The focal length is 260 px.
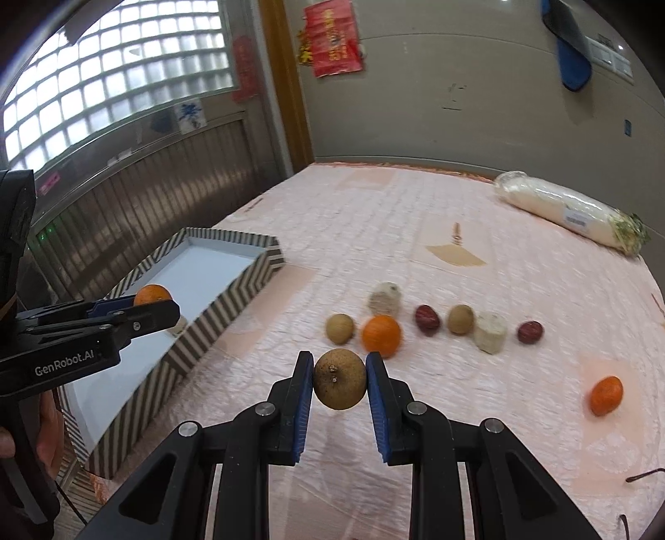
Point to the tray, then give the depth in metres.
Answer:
(233, 303), 0.244 metres

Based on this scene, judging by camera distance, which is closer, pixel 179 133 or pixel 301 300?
pixel 301 300

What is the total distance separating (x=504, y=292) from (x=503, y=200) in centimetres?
26.7

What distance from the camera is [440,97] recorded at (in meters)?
0.489

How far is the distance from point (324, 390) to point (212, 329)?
6.44 inches

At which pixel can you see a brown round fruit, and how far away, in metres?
(340, 384), 0.108 metres

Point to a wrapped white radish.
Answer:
[574, 218]

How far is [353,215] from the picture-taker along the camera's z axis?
1.253ft

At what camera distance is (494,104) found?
0.423 metres

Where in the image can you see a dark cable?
[644,474]

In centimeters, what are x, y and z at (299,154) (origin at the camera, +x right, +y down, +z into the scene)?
(-11.2, -46.4, 75.1)

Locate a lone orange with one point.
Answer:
(607, 396)

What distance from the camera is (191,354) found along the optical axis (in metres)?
0.207

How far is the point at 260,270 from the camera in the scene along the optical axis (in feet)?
0.885

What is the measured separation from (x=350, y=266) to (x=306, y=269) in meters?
0.051

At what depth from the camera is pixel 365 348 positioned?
0.194 meters

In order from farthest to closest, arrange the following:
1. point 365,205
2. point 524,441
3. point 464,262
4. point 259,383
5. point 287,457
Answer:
1. point 365,205
2. point 464,262
3. point 259,383
4. point 524,441
5. point 287,457

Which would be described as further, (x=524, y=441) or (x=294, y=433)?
(x=524, y=441)

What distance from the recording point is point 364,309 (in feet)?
0.780

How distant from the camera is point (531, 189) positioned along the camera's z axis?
0.302m

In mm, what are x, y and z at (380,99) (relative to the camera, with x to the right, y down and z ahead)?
(132, -562, 569)

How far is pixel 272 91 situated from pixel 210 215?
0.428 metres
